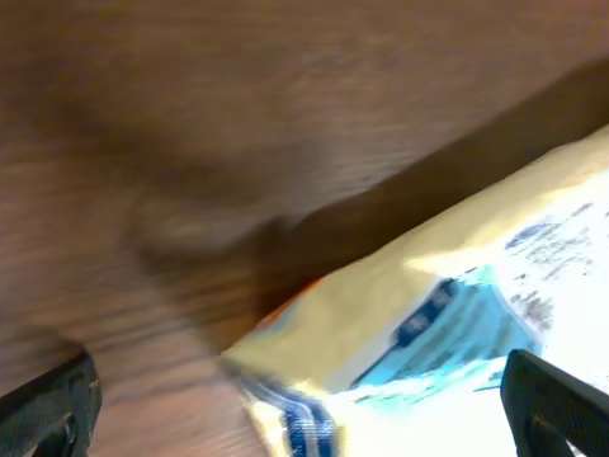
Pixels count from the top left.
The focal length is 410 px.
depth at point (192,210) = 4 inches
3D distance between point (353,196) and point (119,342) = 3 inches
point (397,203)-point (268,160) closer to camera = Point (268,160)
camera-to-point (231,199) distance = 4 inches
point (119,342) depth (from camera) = 4 inches
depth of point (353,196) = 5 inches
